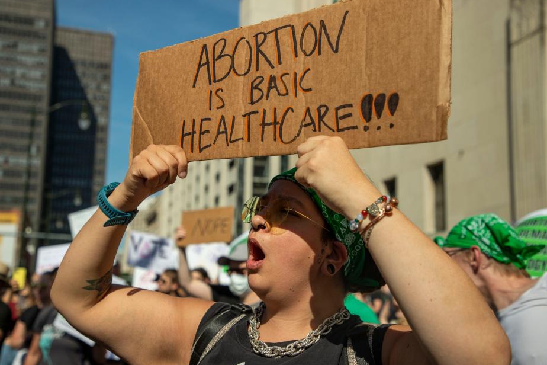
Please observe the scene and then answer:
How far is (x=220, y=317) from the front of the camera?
7.15 feet

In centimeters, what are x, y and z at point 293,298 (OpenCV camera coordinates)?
(7, 41, 204)

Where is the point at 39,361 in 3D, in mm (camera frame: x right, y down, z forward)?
(-2697, 2063, 6621)

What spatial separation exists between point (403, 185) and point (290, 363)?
674 inches

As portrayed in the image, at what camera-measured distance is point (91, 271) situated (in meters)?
2.11

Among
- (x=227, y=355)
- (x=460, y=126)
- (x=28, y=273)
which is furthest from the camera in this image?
(x=28, y=273)

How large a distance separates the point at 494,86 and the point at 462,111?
1.35m

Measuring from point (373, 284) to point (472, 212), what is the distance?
13.7 metres

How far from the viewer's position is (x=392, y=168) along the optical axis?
758 inches

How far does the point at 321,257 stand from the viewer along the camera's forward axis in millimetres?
2088

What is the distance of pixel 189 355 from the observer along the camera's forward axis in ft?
7.12

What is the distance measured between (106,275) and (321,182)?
3.32 ft

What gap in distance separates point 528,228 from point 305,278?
240 cm

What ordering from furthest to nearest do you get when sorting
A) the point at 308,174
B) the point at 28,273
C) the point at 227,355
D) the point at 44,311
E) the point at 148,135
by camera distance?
the point at 28,273, the point at 44,311, the point at 148,135, the point at 227,355, the point at 308,174

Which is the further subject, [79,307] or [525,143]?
[525,143]

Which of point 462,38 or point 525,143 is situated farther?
point 462,38

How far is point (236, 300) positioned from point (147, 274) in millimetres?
3796

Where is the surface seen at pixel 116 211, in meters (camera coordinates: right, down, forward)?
(-0.57, 0.11, 2.09)

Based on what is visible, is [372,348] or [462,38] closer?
[372,348]

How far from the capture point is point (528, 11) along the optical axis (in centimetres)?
1294

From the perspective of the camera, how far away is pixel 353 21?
6.17 ft

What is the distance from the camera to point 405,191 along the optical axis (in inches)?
721

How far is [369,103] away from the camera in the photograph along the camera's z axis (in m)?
1.81
